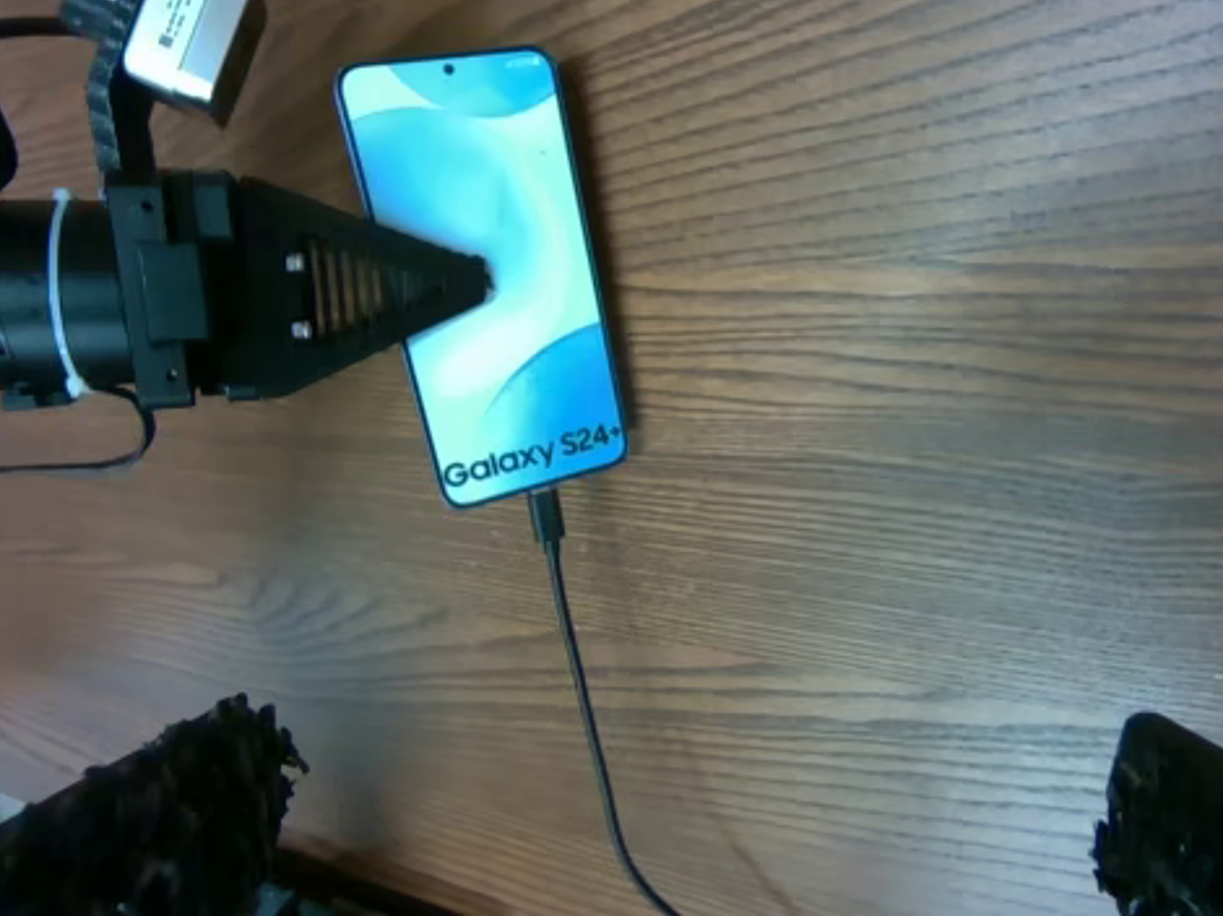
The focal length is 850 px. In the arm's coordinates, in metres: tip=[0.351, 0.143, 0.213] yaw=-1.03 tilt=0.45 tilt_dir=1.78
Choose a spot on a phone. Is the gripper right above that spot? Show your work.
Phone: pixel (456, 121)
Going straight down, the gripper lands at: (981, 381)
Error right in the image ≈ -0.173 m
Error up in the image ≈ 0.085 m
Image right, in the arm's axes = (cos(yaw), sin(yaw)) = (cos(-1.03), sin(-1.03)) = (0.515, -0.857)
Image up, in the arm's axes = (-sin(yaw), cos(yaw)) = (0.857, 0.515)
Move = error right × image right + error up × image up = -0.173 × (0.515, -0.857) + 0.085 × (0.857, 0.515) = (-0.016, 0.192) m
Target = tip + move = (0.351, 0.143) + (-0.016, 0.192) = (0.335, 0.335) m
Distance to move = √((-0.016)² + 0.192²) = 0.193 m
Lined up (within 0.02 m)? 0.193 ≥ 0.02, so no
